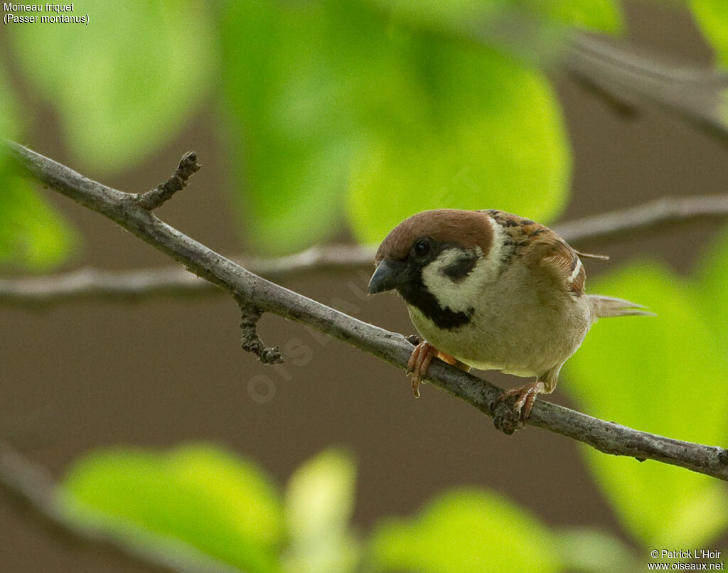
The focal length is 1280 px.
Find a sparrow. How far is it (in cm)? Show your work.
Location: (491, 296)
Opposite edges: (380, 248), (650, 313)
Apparent span = sqrt((650 - 380)^2 + (313 - 248)^2) = 278 px
Physical span: about 7.6 cm
Depth = focal length * physical span / apparent span = 1280 * 7.6 / 278 = 35.0 cm
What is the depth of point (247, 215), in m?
0.232
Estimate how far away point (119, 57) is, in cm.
23.8
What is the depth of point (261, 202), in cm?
23.3
